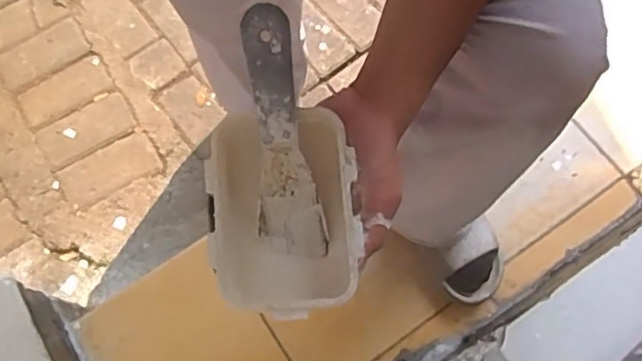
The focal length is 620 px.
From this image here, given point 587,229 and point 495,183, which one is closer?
point 495,183

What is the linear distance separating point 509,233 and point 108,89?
0.864 meters

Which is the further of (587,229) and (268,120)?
(587,229)

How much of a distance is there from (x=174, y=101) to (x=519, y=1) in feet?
3.186

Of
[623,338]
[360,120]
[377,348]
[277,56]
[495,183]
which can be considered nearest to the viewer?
[277,56]

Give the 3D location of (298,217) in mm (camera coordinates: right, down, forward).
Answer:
(-17, 26, 448)

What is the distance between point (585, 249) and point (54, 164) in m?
1.001

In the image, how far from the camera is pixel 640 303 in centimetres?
79.8

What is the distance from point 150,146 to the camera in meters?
1.285

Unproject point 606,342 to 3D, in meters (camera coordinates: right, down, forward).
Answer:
(0.340, 0.191, 0.784)

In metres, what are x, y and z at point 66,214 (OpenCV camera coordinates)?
(-0.526, 0.067, 1.240)

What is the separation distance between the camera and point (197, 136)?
1291 mm

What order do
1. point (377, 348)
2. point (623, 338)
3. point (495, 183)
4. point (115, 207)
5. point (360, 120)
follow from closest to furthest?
point (360, 120) → point (495, 183) → point (623, 338) → point (377, 348) → point (115, 207)

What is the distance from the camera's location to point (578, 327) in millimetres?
798

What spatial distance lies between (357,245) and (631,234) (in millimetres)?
570

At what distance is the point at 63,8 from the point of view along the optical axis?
1.337 meters

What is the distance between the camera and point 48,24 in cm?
132.8

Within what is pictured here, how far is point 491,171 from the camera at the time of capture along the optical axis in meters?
0.611

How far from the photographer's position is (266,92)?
0.414m

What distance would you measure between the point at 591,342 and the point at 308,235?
0.498 meters

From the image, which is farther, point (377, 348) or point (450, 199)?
point (377, 348)

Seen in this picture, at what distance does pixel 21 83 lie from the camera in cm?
129.4

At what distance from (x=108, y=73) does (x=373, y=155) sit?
40.36 inches
